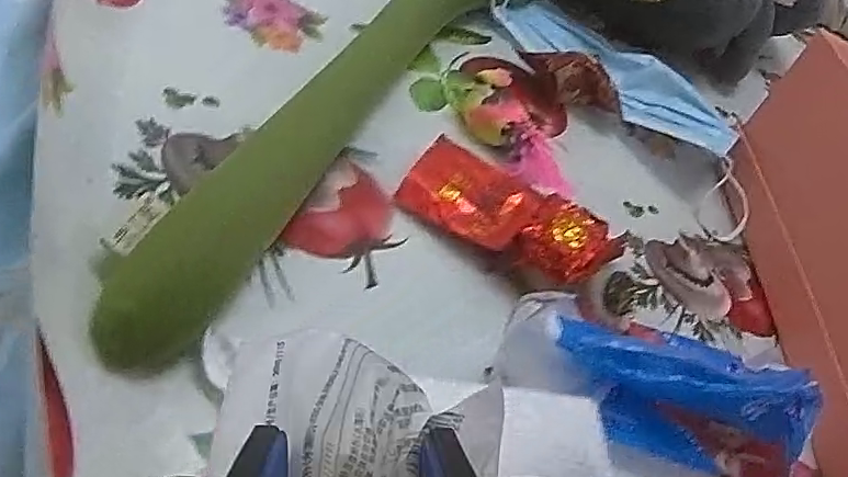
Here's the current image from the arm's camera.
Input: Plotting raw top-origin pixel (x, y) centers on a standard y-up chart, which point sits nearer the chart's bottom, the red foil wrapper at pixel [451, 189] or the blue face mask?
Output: The blue face mask
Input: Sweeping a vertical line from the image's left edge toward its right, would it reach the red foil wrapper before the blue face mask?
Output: Yes
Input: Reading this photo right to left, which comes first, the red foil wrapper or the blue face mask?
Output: The blue face mask
